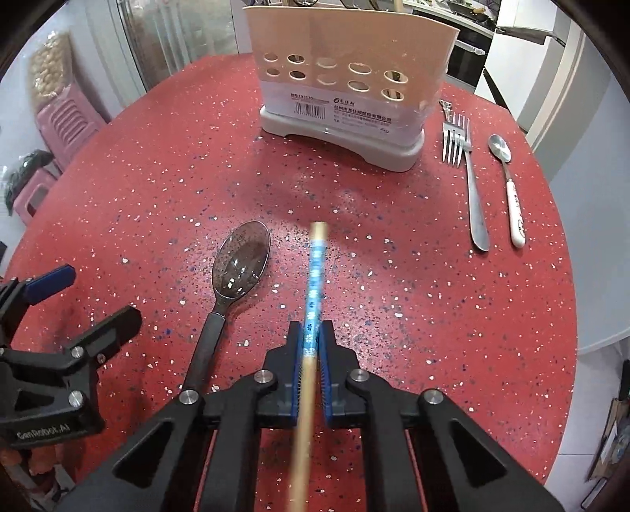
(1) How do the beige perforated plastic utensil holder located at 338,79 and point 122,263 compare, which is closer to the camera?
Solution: The beige perforated plastic utensil holder located at 338,79 is closest.
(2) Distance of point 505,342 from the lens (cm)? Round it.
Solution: About 12 centimetres.
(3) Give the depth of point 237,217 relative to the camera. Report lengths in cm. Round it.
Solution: Close to 16 centimetres.
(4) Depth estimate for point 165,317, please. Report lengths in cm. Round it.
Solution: Estimated at 13 centimetres.
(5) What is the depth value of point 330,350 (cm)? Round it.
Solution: Point 330,350 sits about 10 centimetres away.
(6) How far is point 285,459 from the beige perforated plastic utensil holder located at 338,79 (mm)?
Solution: Around 237 millimetres, point to point.
